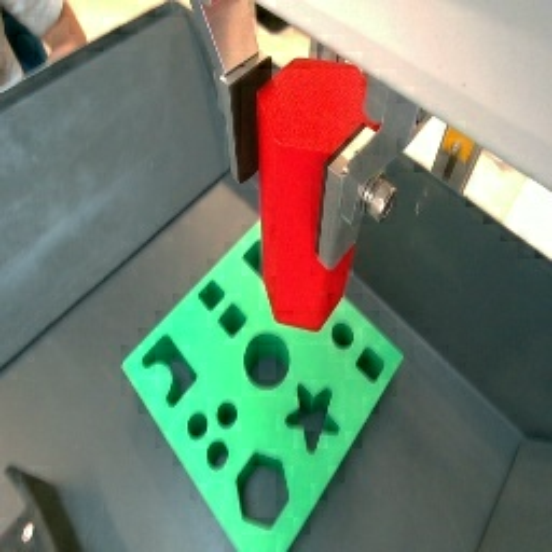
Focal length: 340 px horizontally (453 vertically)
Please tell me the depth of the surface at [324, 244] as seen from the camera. 0.143m.
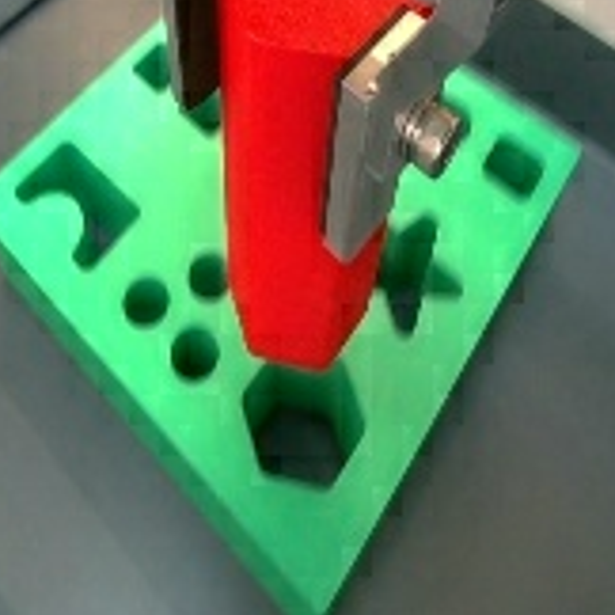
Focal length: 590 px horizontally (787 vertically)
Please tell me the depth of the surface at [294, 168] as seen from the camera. 0.146m.
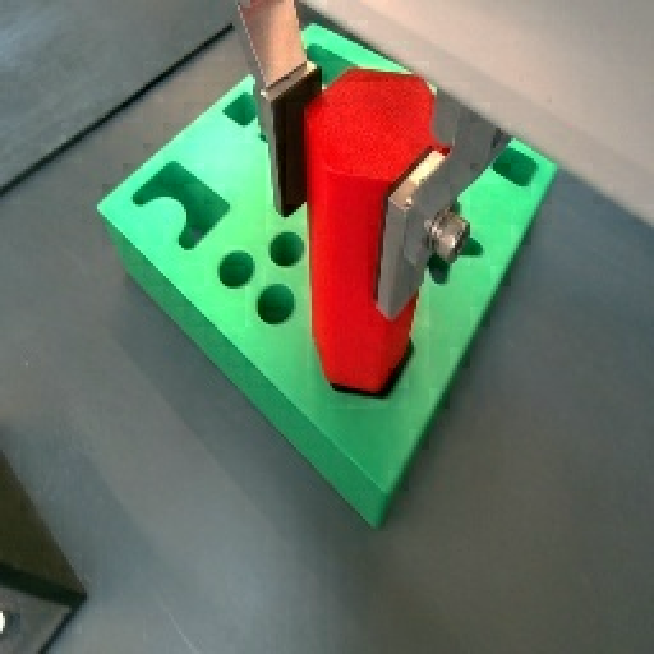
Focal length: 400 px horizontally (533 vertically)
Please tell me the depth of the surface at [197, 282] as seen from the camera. 0.234m.
